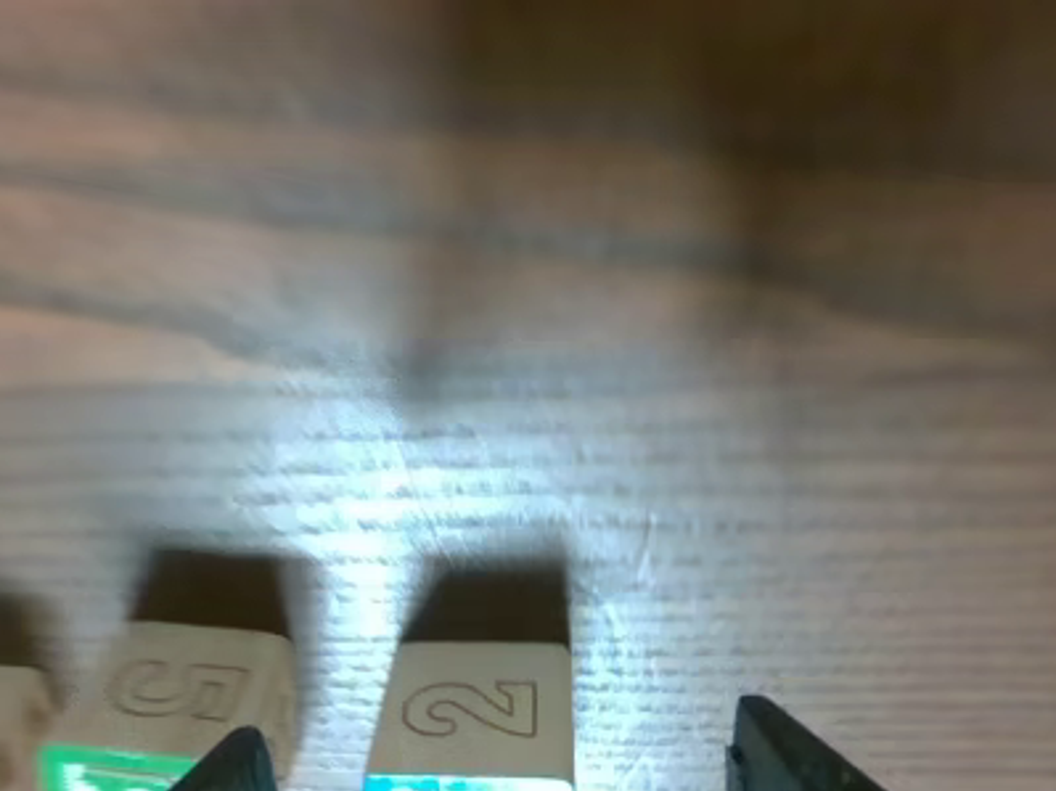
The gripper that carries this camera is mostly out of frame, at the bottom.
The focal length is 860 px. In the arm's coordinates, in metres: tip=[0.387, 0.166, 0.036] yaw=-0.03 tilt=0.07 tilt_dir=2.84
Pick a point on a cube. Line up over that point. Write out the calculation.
Cube: at (472, 755)
Going straight down, the gripper lands at: (500, 569)
Offset right in the picture: about -0.003 m
Offset up in the picture: about -0.016 m
Picture right, in the arm's axes = (cos(yaw), sin(yaw)) = (cos(-0.03), sin(-0.03)) = (1.000, -0.030)
Picture up, in the arm's axes = (-sin(yaw), cos(yaw)) = (0.030, 1.000)
Move = offset right * picture right + offset up * picture up = -0.003 * (1.000, -0.030) + (-0.016) * (0.030, 1.000) = (-0.003, -0.016) m
Goal = tip + move = (0.387, 0.166) + (-0.003, -0.016) = (0.384, 0.150) m
Length of the move = sqrt((-0.003)^2 + (-0.016)^2) = 0.016 m
Lined up before the move (within 0.02 m)? 0.016 < 0.02, so yes
